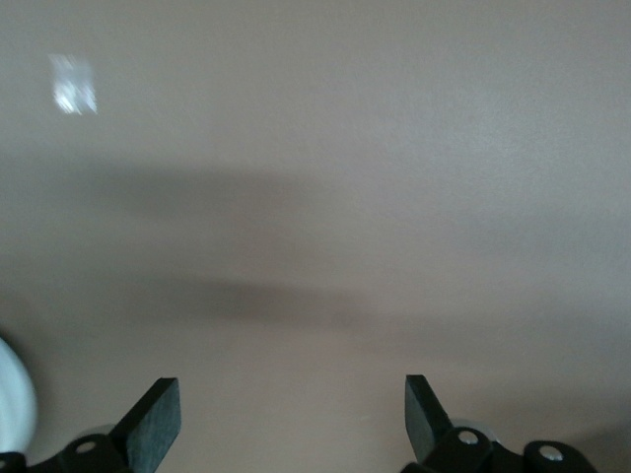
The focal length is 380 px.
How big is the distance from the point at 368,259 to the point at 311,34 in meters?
0.154

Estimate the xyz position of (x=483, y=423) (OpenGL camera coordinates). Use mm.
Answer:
(132, -147, -304)

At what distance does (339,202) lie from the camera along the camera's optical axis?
26.5 centimetres

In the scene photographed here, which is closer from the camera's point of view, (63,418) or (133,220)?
(133,220)

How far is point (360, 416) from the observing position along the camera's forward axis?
0.301 meters

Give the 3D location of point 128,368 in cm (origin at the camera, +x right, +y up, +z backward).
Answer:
(-14.4, -9.7, -28.8)

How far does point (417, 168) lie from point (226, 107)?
0.441 feet

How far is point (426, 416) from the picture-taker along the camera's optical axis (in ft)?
0.389

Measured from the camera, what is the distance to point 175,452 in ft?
0.999

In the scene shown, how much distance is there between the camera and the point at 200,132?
253 mm

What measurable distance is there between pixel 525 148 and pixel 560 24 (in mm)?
79

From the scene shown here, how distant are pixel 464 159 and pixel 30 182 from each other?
0.974ft

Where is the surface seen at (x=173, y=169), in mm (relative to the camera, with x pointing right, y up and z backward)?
(-99, 48, -258)

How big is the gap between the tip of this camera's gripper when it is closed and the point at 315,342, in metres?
0.123

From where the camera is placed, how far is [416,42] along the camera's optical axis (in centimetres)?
24.4

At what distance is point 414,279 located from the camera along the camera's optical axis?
0.278 metres

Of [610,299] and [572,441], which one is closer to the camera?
[610,299]

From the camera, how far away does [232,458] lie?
0.307 meters

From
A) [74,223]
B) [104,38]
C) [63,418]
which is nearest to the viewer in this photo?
[104,38]

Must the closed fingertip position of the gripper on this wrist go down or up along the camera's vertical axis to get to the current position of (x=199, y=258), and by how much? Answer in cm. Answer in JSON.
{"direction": "up", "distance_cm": 5.0}

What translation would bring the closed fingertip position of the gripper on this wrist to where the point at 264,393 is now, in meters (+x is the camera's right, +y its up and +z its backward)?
(-0.031, -0.056, -0.131)

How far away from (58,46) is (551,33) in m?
0.316

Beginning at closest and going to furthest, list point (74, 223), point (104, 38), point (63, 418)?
point (104, 38) < point (74, 223) < point (63, 418)

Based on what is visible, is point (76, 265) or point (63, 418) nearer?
point (76, 265)

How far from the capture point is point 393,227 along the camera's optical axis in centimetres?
26.9

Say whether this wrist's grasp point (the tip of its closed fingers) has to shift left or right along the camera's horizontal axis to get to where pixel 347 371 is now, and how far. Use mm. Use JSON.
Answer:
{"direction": "right", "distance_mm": 32}

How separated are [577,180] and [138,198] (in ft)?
1.001
